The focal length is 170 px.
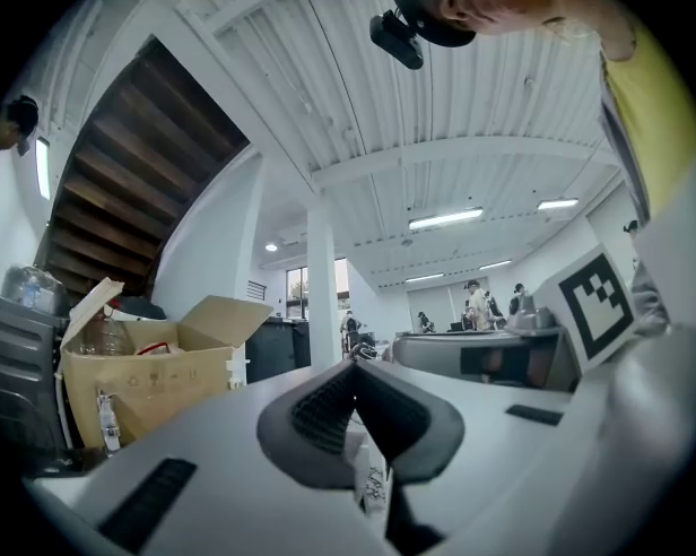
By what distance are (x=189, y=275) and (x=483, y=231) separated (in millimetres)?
4803

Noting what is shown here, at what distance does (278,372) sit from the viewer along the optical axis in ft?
3.704

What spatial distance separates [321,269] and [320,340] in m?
0.699

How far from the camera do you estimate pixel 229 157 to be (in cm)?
115.0

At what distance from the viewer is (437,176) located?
188.6cm

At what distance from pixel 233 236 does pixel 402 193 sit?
6.525ft

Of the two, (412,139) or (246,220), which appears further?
(412,139)

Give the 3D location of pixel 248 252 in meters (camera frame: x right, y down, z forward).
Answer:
(-0.634, -0.161, 0.986)

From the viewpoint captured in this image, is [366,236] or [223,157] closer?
[223,157]

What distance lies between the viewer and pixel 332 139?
139.0 centimetres

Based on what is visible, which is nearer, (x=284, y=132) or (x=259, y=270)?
(x=284, y=132)

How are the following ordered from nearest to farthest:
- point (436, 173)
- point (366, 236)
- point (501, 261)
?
1. point (436, 173)
2. point (366, 236)
3. point (501, 261)

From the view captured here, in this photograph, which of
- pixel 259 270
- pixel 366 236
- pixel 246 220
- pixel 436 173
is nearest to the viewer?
pixel 246 220

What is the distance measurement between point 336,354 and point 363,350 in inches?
22.89

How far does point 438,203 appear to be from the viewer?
238.9cm

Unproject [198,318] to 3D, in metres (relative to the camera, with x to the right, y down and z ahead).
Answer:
(-0.786, 0.213, 0.716)

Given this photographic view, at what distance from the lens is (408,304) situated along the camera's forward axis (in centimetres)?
552.6

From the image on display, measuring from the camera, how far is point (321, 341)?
59.49 inches

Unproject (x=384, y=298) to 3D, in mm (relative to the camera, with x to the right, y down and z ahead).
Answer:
(1257, 718, 5737)

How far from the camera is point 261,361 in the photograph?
103.6 cm

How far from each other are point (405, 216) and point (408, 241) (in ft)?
1.371

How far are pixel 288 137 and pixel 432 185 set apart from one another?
73.54 inches

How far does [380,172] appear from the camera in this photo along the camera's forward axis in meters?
1.827
